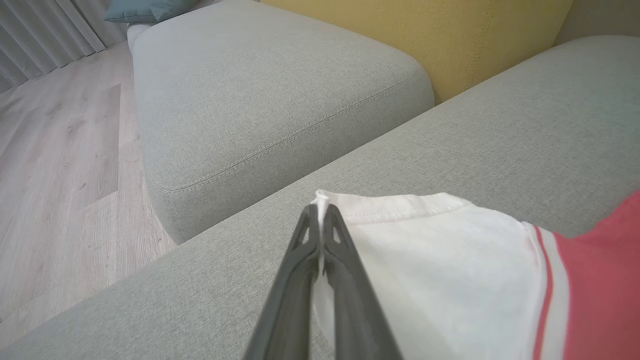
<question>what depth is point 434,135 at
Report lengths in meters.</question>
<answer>Close to 0.276 m.</answer>
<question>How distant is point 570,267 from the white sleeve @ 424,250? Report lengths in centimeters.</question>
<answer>Around 9.0 cm, point to point.</answer>
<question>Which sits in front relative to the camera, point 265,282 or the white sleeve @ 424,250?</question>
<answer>The nearer one is the white sleeve @ 424,250.</answer>
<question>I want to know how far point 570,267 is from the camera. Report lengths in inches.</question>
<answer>That's 5.7 in.</answer>
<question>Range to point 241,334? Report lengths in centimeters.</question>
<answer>16.6 cm from the camera.</answer>
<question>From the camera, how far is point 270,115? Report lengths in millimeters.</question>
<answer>Estimated at 388 mm.</answer>
